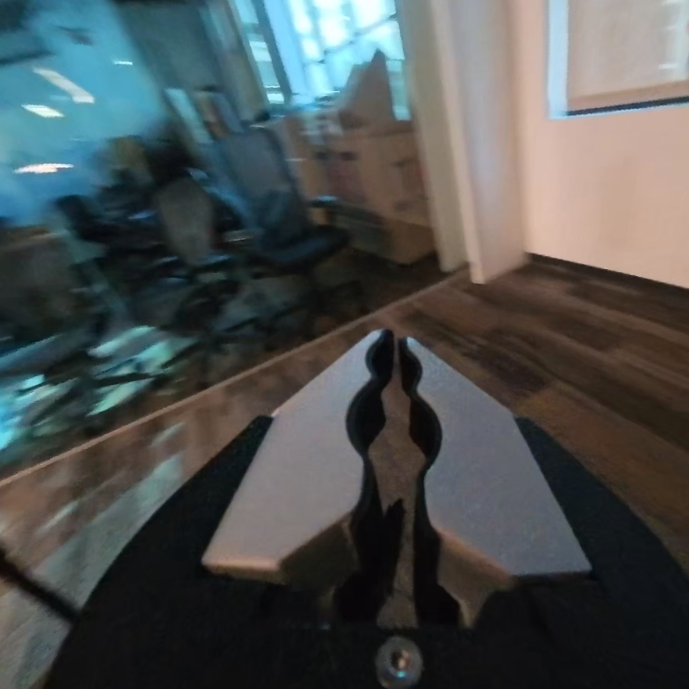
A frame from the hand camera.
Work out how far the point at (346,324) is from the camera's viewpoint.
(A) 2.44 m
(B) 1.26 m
A
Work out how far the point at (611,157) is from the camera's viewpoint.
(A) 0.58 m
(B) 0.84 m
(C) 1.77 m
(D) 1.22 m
C
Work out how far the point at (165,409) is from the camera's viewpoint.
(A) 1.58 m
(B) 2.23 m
B
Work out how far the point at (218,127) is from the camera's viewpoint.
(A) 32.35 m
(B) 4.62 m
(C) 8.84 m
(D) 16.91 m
B
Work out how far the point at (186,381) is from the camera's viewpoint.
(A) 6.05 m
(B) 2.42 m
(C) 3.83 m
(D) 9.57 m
B
